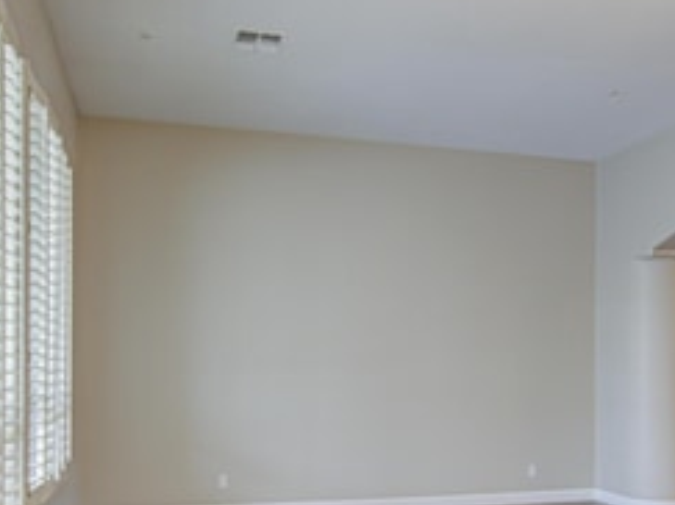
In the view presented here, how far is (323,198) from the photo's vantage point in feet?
24.6

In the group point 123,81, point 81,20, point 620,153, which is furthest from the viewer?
point 620,153

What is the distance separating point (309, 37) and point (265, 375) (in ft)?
10.2

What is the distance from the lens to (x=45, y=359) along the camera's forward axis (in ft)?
15.5

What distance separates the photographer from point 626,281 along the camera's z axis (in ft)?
24.4

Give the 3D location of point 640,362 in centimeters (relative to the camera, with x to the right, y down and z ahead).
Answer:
(279, 101, 720)

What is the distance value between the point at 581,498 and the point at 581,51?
4473 mm

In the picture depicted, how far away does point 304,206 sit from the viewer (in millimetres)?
7451

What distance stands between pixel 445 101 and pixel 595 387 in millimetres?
3316

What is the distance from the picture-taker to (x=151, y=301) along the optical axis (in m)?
7.07

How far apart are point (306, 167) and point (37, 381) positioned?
362 cm

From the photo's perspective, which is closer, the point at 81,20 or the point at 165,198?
the point at 81,20

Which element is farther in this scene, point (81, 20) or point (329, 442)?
point (329, 442)

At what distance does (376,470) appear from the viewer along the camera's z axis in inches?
287

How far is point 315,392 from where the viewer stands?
7255 mm

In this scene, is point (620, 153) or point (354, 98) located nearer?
point (354, 98)

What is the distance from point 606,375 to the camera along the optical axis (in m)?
7.64

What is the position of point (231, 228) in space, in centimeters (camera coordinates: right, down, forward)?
(-87, -17, 729)

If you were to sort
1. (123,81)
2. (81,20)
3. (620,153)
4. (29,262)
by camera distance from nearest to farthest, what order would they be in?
1. (29,262)
2. (81,20)
3. (123,81)
4. (620,153)

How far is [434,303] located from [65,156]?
3388 mm

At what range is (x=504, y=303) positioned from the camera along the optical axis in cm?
772

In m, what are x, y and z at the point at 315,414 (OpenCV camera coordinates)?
(-0.18, 1.46, 7.23)

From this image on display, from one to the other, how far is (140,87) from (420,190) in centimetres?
264
